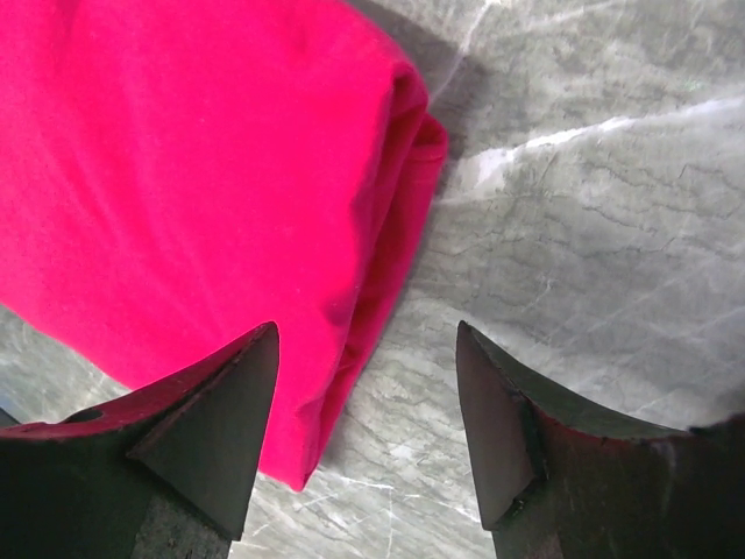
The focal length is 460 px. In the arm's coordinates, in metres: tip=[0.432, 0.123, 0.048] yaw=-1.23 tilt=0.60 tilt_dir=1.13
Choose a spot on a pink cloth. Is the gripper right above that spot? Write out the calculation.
Pink cloth: at (221, 165)
Spot straight below the gripper: (398, 298)
Error right in the image ≈ -0.060 m
Error up in the image ≈ 0.048 m
Image right, in the arm's axes = (cos(yaw), sin(yaw)) = (cos(-1.23), sin(-1.23)) = (0.334, -0.942)
Image up, in the arm's axes = (-sin(yaw), cos(yaw)) = (0.942, 0.334)
Move = error right * image right + error up * image up = -0.060 * (0.334, -0.942) + 0.048 * (0.942, 0.334) = (0.025, 0.073) m
Target = tip + move = (0.432, 0.123) + (0.025, 0.073) = (0.457, 0.196) m
Distance to move = sqrt(0.025^2 + 0.073^2) = 0.077 m
Lined up (within 0.02 m)? 0.077 >= 0.02, so no
